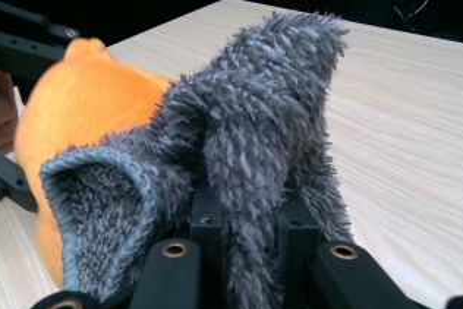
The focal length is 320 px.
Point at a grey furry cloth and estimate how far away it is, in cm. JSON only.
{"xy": [233, 132], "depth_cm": 7.9}
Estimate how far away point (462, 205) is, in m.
0.238
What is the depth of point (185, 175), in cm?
8.8
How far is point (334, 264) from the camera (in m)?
0.064
